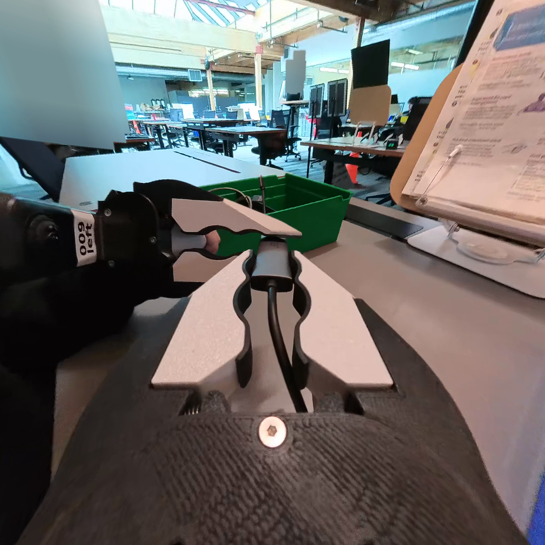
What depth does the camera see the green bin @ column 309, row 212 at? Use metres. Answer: Roughly 0.388 metres from the viewpoint.
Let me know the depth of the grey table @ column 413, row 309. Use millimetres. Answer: Its depth is about 317 millimetres.
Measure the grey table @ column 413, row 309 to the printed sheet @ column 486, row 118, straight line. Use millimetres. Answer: Estimated: 304 millimetres.
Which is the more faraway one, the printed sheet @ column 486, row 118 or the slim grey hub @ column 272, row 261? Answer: The printed sheet is the more distant one.
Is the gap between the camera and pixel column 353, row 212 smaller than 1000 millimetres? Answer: Yes.
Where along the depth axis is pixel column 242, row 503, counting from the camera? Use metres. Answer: Roughly 0.040 metres from the viewpoint.
